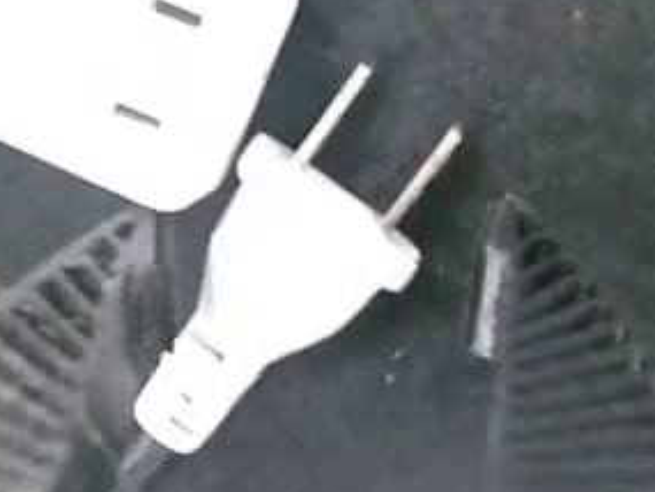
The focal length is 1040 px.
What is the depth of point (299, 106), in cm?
12.7
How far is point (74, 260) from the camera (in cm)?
11.4
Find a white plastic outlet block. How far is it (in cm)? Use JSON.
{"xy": [99, 35], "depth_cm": 12.1}
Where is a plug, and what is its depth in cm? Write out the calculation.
Location: (299, 256)
Opposite edges: (215, 235), (369, 301)
Size in the image = √((369 - 215)² + (301 - 235)²) = 168 px
Real size ≈ 2.0 cm
Distance = focal length × real size / size in the image = 1040 × 2.0 / 168 = 12.4 cm
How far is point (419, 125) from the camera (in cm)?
12.5
